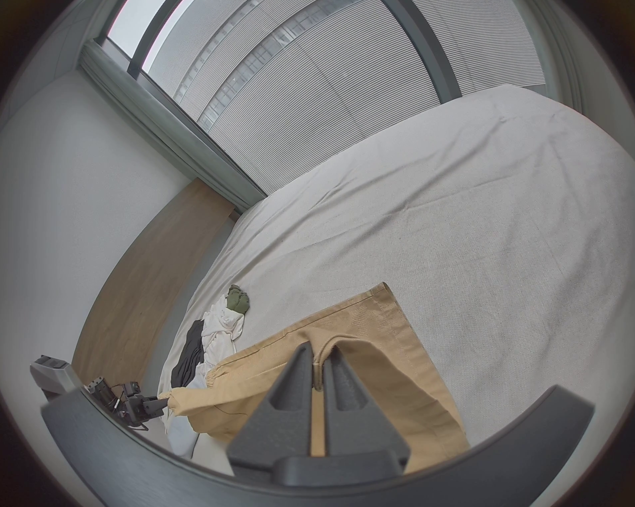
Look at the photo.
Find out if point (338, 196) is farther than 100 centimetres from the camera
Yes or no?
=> No
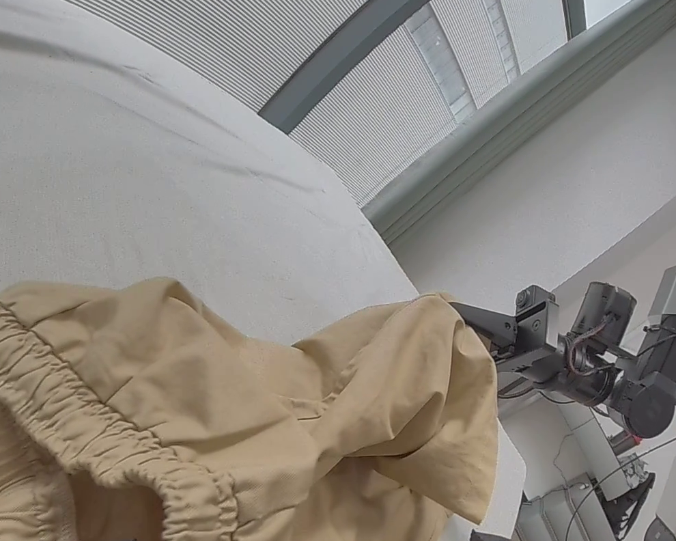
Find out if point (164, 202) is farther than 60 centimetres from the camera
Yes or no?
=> No
